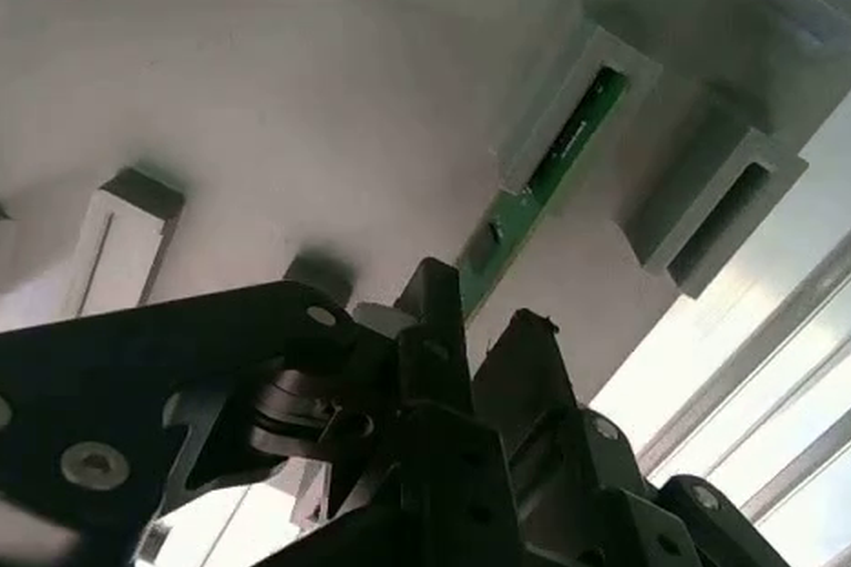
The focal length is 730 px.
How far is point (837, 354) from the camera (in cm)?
19.6
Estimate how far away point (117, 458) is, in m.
0.074
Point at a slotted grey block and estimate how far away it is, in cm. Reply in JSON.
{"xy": [731, 174], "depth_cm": 14.6}
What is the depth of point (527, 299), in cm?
18.6
